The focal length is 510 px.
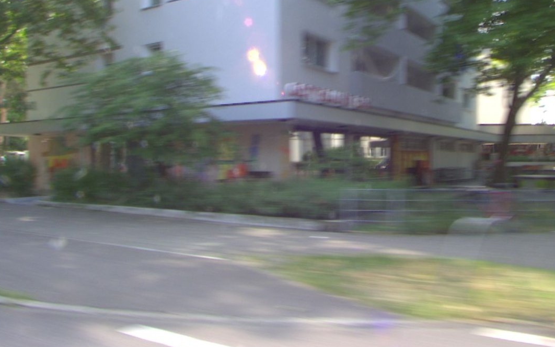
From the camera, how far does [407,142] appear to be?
28.7 meters

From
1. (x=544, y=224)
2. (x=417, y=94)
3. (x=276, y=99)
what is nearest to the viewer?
(x=544, y=224)

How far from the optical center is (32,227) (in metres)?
11.6

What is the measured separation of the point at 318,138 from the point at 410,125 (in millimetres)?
4353

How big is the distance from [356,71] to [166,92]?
14743mm

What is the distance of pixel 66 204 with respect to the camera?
1549 cm

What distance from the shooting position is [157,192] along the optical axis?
13.4 metres

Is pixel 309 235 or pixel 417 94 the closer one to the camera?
pixel 309 235

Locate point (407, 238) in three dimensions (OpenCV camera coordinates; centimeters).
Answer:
(247, 118, 960)

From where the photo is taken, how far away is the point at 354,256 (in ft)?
24.2

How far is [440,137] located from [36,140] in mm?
21901

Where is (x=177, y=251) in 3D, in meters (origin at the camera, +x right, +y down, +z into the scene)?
(-1.61, 1.22, 8.52)

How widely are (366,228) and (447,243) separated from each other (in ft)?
6.79

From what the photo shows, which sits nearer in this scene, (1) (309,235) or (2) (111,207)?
(1) (309,235)

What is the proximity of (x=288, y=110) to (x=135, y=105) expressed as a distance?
521cm

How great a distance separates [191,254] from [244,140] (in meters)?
11.2

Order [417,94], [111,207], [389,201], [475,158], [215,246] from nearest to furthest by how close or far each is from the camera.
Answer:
1. [215,246]
2. [389,201]
3. [111,207]
4. [417,94]
5. [475,158]

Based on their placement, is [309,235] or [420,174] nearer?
[309,235]

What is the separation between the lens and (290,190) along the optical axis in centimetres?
1109

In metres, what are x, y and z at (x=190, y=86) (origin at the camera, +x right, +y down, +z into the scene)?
(-2.24, -2.17, 13.53)

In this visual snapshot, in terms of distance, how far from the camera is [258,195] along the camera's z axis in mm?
11225

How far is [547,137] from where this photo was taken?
37.2m

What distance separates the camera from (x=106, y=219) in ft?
41.8
